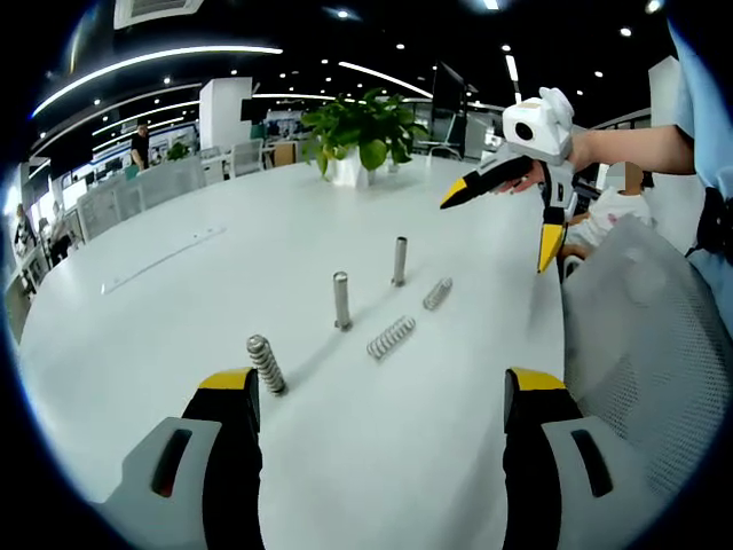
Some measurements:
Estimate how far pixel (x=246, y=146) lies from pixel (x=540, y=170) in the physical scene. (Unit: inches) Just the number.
126.3
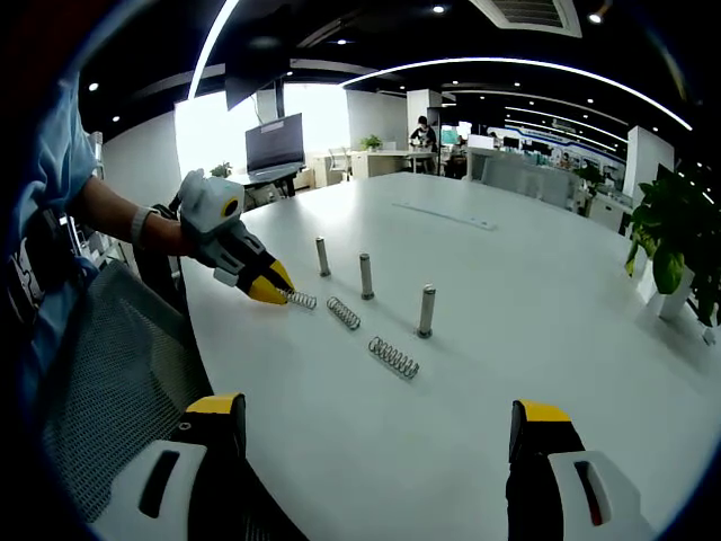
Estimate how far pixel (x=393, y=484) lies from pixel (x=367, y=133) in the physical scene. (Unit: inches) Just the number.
221.2
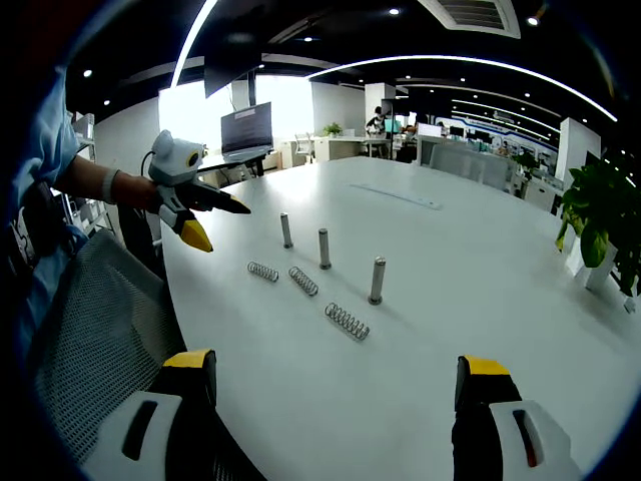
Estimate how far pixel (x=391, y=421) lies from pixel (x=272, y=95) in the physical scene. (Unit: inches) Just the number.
200.6
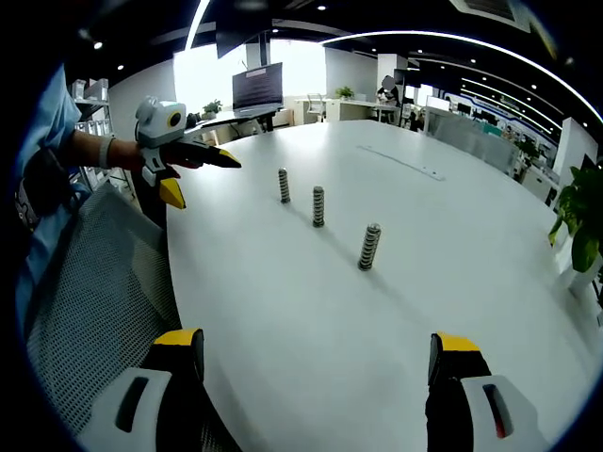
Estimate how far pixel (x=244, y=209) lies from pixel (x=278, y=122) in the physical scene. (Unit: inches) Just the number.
185.6
